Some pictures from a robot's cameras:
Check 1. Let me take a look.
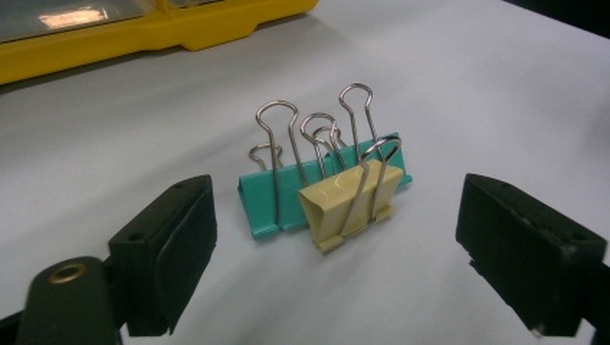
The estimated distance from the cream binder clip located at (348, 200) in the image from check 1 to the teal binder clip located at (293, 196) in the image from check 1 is 2.7 centimeters.
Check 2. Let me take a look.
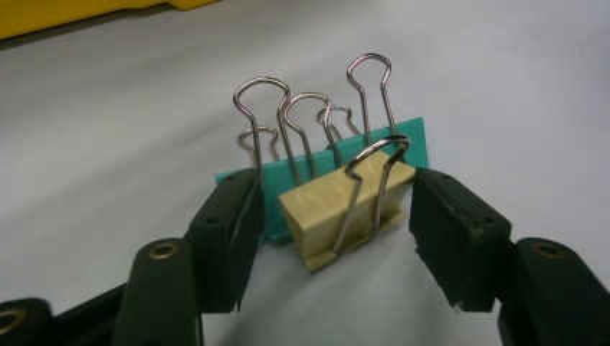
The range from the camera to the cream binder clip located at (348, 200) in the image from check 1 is 12.6 centimeters.
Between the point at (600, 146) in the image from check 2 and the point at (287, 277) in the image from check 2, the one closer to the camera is the point at (287, 277) in the image from check 2.
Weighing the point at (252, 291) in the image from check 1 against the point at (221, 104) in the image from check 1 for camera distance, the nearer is the point at (252, 291) in the image from check 1.
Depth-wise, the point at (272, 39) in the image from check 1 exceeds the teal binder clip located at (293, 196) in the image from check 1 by 11.3 centimeters.
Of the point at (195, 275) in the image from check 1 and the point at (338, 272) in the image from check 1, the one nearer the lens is the point at (195, 275) in the image from check 1.
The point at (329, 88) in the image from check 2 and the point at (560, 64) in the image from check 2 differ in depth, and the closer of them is the point at (329, 88) in the image from check 2.
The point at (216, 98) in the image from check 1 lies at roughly 19.7 centimeters from the camera.
